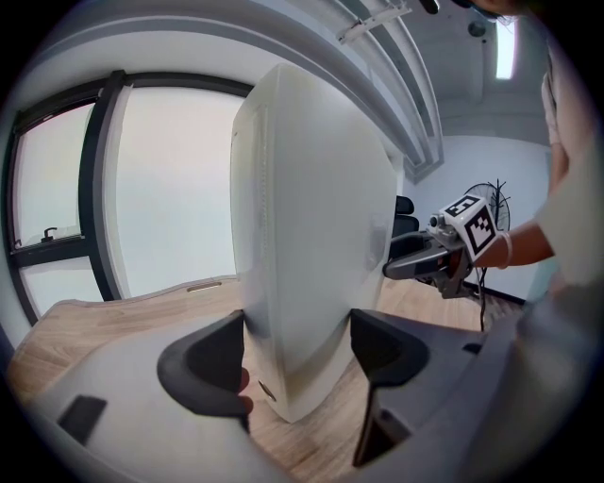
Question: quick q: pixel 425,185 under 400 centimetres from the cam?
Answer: Yep.

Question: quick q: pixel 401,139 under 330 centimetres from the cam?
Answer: Yep.

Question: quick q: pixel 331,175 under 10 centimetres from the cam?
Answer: Yep.

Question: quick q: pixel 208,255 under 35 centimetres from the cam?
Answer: Nope.

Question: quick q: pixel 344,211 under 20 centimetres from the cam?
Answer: Yep.

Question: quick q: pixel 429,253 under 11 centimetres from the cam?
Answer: Nope.

